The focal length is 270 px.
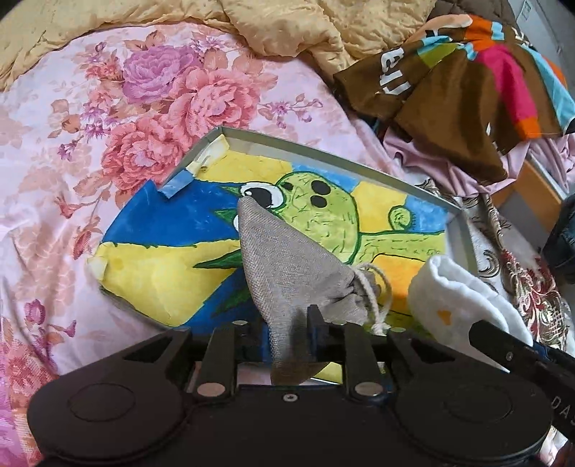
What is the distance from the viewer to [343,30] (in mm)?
392

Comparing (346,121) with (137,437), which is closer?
(137,437)

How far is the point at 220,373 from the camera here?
6.6 centimetres

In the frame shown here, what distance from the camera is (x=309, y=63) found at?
15.82 inches

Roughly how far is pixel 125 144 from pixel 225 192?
0.164 m

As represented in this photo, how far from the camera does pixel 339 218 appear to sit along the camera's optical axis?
0.305 m

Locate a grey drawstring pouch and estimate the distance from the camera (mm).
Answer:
(288, 266), 157 mm

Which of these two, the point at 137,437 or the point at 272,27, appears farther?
the point at 272,27

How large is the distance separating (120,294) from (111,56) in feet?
1.281

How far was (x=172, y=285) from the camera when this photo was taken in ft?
0.691

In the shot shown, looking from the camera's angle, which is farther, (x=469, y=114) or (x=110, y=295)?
(x=469, y=114)

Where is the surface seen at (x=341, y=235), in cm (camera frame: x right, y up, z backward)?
(5.6, 1.4, -29.3)

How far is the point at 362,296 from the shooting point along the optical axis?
0.180 meters

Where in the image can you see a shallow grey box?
(323, 151)

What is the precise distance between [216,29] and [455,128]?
43.7 centimetres

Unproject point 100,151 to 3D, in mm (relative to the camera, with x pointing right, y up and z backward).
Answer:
(-252, 128, -273)

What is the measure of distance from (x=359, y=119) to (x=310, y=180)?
0.607 feet

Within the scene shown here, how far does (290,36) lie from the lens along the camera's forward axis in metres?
0.337

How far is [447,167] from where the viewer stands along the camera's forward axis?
35.3cm

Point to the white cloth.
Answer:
(460, 298)
